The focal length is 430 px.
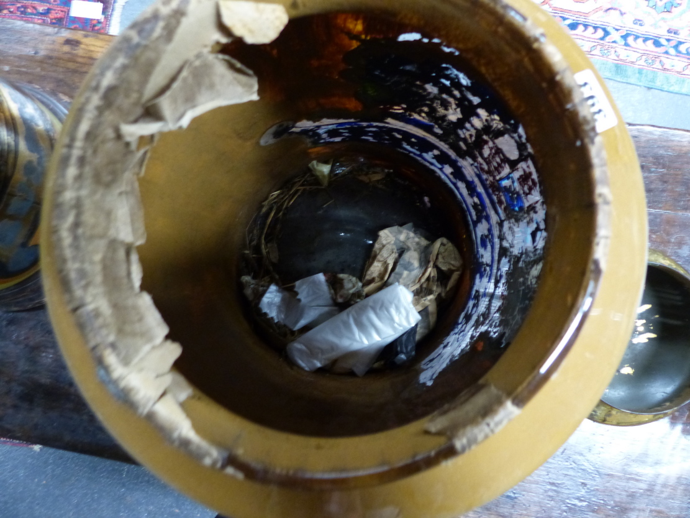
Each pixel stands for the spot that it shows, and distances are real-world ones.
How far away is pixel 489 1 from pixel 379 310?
0.36 meters

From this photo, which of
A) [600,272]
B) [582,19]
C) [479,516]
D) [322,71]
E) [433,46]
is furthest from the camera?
[582,19]

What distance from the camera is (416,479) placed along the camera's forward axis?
0.88 ft

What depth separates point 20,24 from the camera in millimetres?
521

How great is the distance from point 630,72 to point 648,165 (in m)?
0.50

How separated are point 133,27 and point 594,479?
665 mm

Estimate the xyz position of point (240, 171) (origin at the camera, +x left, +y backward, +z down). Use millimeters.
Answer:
(123, -500, -102)

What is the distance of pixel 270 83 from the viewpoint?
42 centimetres

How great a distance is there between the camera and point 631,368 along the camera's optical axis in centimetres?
58

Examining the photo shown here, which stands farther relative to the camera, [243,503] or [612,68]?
[612,68]

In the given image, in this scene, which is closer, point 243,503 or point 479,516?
point 243,503

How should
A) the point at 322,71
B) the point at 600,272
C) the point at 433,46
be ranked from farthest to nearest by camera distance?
the point at 322,71
the point at 433,46
the point at 600,272

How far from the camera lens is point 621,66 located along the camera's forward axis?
88cm

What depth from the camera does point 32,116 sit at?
411mm

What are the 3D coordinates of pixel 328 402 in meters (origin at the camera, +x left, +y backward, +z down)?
(0.02, -0.43, 0.14)

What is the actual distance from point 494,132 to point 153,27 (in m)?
0.29

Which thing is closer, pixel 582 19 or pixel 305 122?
pixel 305 122

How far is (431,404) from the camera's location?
1.13ft

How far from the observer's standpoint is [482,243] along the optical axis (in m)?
0.50

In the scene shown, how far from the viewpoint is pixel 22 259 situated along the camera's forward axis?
1.39ft

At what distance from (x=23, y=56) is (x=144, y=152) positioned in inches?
13.8

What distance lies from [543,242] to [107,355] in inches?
12.7

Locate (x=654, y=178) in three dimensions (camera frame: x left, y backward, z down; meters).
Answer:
(-0.38, -0.52, -0.10)
